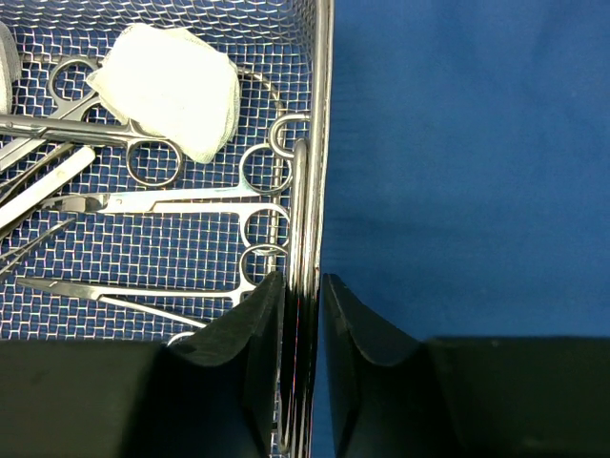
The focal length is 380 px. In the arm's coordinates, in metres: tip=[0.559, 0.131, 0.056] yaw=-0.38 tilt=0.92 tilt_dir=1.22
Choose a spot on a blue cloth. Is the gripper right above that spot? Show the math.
Blue cloth: at (467, 228)
Going straight down, the gripper lands at: (295, 275)
Gap right in the image ≈ 0.086 m
Gap up in the image ≈ 0.020 m
Image right, in the arm's axes = (cos(yaw), sin(yaw)) = (cos(-0.38), sin(-0.38)) = (0.929, -0.371)
Image up, in the arm's axes = (-sin(yaw), cos(yaw)) = (0.371, 0.929)
Move = gap right × image right + gap up × image up = 0.086 × (0.929, -0.371) + 0.020 × (0.371, 0.929) = (0.087, -0.013) m
New position = tip + move = (0.559, 0.131) + (0.087, -0.013) = (0.646, 0.118) m
Distance to move = √(0.087² + (-0.013)²) = 0.088 m
Lined up (within 0.02 m)? 0.088 ≥ 0.02, so no
